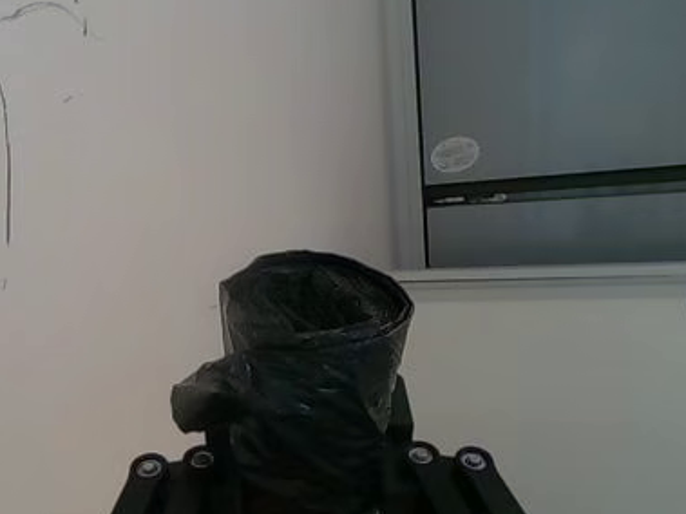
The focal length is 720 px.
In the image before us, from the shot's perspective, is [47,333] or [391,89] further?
[391,89]

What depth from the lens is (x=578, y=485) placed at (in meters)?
0.69

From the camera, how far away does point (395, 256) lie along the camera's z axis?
3.137 ft

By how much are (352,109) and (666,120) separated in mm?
374

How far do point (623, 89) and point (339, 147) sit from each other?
1.192ft

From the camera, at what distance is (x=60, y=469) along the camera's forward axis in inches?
15.67

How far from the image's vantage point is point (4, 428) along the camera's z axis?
1.176 feet

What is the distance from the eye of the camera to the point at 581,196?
0.91 m

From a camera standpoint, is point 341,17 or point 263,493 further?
point 341,17

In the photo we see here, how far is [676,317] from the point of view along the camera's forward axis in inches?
25.49

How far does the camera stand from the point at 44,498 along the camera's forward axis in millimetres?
390

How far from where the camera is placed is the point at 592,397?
68.1 centimetres

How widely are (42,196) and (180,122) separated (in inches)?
5.34

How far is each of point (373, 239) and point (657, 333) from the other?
33.9cm

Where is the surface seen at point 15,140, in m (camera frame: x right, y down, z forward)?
(-0.167, -0.060, 0.354)

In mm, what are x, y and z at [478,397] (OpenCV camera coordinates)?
(134, 140, 714)

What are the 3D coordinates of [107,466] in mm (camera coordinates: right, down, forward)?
(-150, 133, 435)

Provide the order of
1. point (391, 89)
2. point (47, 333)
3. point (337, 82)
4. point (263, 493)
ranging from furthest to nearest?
point (391, 89), point (337, 82), point (47, 333), point (263, 493)

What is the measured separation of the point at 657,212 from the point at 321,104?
0.44 meters

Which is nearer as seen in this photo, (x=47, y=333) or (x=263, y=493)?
(x=263, y=493)

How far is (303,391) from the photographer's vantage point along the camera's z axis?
14.5 centimetres

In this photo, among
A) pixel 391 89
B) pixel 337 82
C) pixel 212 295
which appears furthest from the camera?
pixel 391 89

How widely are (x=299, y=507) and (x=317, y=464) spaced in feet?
0.04
